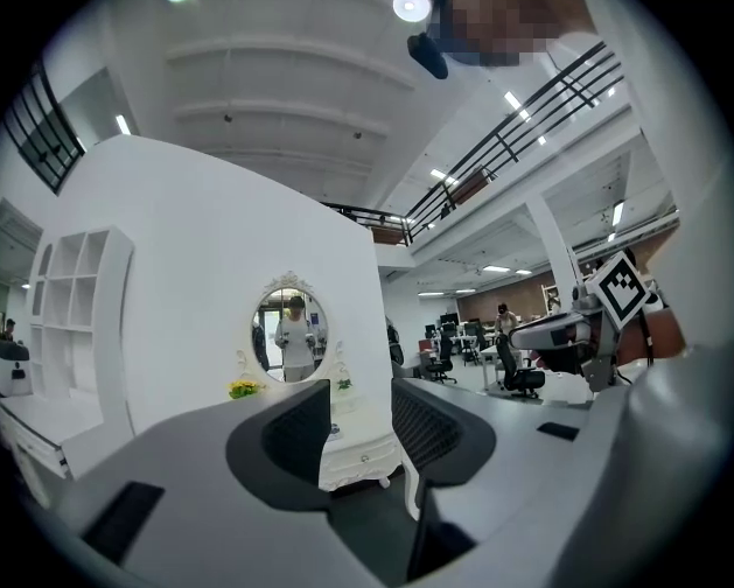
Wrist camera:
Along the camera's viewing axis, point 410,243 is 3.641 m out.
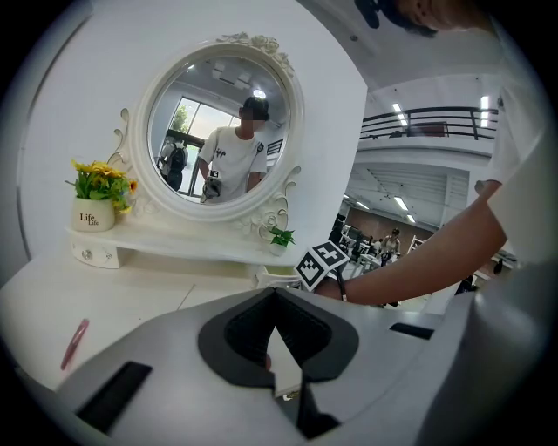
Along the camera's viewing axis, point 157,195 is 0.288 m out.
